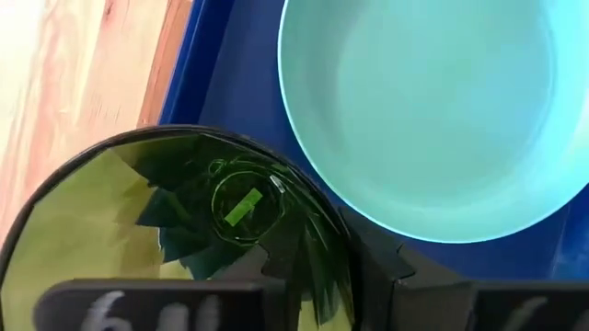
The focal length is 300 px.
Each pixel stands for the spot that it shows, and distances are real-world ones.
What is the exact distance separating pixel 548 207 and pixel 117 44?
345 millimetres

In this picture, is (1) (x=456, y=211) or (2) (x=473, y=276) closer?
(1) (x=456, y=211)

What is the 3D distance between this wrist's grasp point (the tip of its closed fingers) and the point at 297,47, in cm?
14.3

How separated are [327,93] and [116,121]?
0.537 ft

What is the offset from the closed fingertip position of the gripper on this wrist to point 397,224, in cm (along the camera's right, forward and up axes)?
(6.0, 9.6, -2.0)

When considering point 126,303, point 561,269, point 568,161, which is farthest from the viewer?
point 561,269

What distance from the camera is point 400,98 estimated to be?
239 millimetres

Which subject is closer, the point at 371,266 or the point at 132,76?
the point at 371,266

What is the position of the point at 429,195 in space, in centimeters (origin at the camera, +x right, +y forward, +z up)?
(10.4, 23.2, -2.1)

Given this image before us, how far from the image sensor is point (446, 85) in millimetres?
241

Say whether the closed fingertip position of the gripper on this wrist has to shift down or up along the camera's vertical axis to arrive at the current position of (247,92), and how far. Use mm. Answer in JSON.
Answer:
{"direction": "up", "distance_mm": 78}

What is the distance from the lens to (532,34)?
9.41 inches

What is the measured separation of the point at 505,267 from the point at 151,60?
33.8 cm

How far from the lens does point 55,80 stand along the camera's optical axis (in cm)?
22.4

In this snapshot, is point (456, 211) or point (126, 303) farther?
point (456, 211)

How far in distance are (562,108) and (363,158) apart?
0.165m

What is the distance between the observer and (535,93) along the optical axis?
242 mm

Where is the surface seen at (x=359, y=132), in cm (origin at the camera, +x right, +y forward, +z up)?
(4.9, 23.4, 2.8)

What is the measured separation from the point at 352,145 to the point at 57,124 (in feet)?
0.744

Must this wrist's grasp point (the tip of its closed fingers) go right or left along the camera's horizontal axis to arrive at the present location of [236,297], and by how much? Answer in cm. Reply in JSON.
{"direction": "left", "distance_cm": 1.7}

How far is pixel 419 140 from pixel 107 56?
25.3 cm

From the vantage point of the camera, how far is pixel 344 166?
218 millimetres

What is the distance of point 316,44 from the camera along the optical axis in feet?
0.720

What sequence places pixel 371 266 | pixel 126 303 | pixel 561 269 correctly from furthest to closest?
pixel 561 269 → pixel 371 266 → pixel 126 303

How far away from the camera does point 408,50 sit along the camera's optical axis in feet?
0.780

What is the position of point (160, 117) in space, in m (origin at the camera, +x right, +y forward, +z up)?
(-0.097, 0.213, 0.036)

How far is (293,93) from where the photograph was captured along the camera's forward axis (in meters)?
0.203
